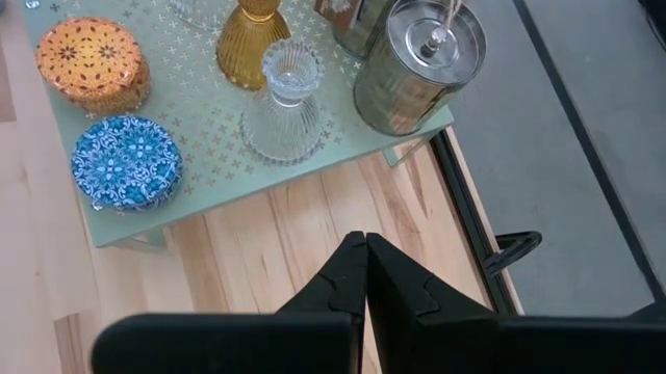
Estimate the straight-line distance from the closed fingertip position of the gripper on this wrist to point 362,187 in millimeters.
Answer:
350

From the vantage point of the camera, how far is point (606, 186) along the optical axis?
1.62 m

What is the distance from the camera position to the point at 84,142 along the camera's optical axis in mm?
212

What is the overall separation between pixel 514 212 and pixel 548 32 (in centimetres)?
109.8

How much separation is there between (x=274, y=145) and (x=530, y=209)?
5.077 ft

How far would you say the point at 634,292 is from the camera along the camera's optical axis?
1487 millimetres

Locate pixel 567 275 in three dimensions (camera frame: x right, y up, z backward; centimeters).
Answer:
(101.5, -37.9, -144.1)

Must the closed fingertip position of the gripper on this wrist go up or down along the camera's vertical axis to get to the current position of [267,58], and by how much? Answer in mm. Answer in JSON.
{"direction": "up", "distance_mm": 96}

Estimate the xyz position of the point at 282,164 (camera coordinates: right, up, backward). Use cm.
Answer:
(-4.2, 2.0, -27.6)

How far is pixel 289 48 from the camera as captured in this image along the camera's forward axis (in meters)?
0.20

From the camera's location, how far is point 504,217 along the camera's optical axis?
144.8cm

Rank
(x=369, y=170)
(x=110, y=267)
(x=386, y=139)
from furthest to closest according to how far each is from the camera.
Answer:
1. (x=369, y=170)
2. (x=110, y=267)
3. (x=386, y=139)

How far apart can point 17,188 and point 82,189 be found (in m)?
0.24

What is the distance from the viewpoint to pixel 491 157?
1.52 meters

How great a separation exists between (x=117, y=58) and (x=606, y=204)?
199.8cm

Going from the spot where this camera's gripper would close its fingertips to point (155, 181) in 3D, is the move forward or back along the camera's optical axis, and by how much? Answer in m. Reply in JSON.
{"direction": "forward", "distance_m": 0.109}

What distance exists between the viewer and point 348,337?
0.114 ft

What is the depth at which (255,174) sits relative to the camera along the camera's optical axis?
0.27 meters

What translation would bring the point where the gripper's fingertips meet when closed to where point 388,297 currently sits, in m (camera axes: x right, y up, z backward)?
(0.002, -0.006, 0.035)

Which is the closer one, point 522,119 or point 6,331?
point 6,331

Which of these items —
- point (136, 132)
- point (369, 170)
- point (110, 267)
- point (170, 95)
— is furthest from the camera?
point (369, 170)

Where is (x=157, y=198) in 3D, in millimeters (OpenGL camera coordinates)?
(-118, -7, -224)

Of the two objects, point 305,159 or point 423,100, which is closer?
point 423,100

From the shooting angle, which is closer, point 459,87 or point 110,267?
point 459,87

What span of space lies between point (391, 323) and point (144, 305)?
37.5 centimetres

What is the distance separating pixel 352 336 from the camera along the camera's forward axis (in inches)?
1.39

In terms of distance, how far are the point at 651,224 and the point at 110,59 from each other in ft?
7.25
